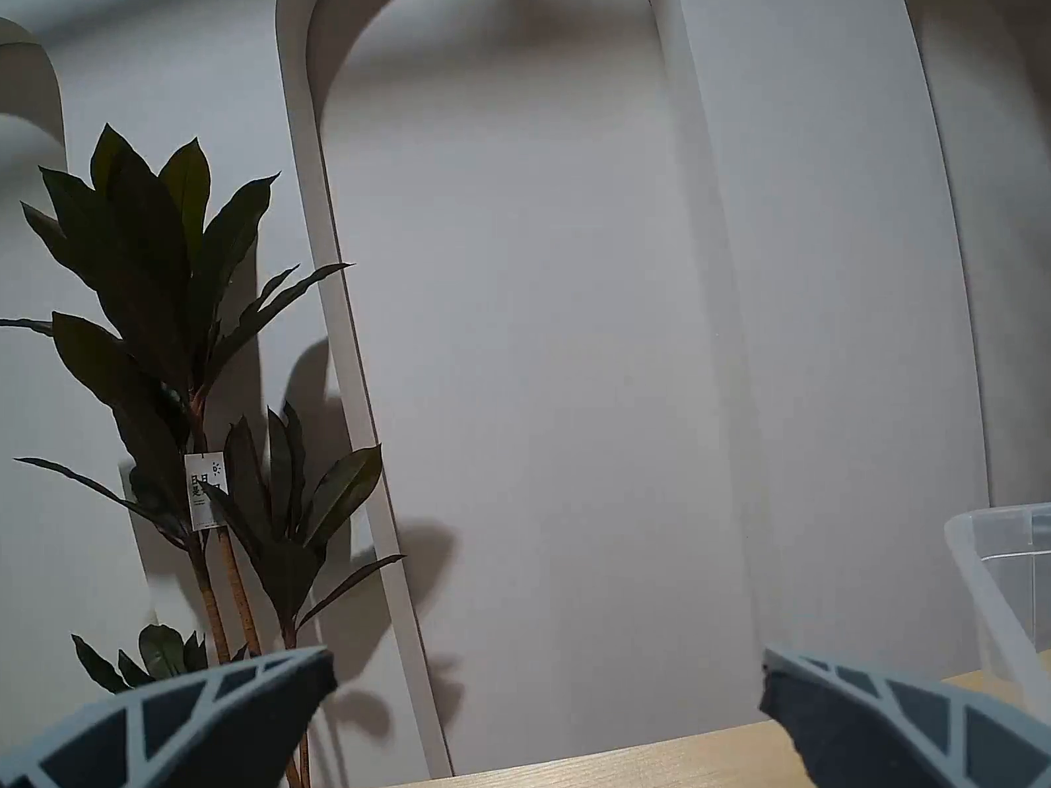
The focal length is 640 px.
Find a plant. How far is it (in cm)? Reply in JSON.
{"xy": [169, 656], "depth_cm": 110.7}
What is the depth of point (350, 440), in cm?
125.5
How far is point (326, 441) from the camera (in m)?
1.252
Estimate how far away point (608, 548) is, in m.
1.502
